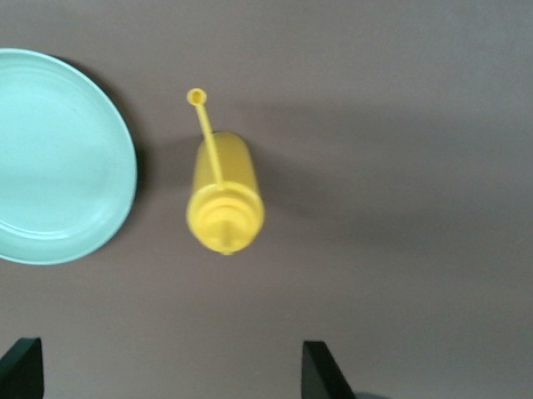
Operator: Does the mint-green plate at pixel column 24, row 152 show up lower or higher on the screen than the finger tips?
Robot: Higher
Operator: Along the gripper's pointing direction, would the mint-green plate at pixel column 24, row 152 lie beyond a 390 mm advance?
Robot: No
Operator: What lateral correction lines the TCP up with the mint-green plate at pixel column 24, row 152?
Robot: Left by 155 mm
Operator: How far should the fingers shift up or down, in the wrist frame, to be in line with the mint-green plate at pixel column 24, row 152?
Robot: Up by 65 mm
